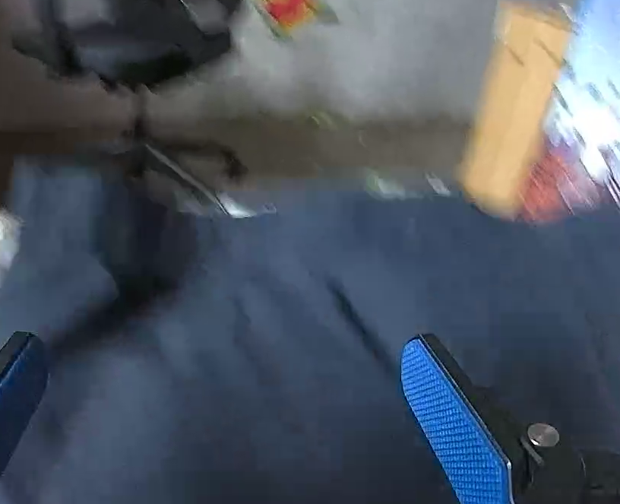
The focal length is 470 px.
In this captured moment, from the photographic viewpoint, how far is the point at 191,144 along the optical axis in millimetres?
1309

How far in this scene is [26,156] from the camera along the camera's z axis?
138.4 centimetres

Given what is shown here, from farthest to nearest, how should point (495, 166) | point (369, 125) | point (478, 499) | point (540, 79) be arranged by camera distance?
point (369, 125), point (495, 166), point (540, 79), point (478, 499)

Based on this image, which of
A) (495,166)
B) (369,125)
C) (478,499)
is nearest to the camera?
(478,499)

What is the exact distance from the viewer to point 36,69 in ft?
4.788

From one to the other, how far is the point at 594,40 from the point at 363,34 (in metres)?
1.245

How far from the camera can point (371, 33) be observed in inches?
75.56

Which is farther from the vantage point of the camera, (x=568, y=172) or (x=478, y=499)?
(x=568, y=172)

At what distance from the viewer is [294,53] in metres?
1.850

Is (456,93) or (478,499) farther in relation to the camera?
(456,93)

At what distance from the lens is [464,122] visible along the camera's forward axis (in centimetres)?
240.1

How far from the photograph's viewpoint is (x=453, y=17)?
2017mm

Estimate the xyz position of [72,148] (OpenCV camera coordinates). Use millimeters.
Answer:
(-837, -363, 1487)

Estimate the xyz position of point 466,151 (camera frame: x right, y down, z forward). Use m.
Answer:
(0.730, -0.441, 2.047)

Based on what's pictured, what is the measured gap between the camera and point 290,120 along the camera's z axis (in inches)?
77.40

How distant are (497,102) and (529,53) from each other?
210 mm

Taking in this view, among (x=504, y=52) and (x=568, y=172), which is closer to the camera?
(x=568, y=172)

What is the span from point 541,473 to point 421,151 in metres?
1.975

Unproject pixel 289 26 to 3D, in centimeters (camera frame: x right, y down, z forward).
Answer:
(-5.7, -91.5, 176.9)

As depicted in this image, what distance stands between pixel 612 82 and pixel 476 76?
1539 mm

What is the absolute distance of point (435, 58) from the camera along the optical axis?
6.947ft

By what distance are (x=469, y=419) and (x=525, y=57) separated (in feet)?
4.830

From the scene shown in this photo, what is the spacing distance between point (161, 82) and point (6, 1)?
979 mm
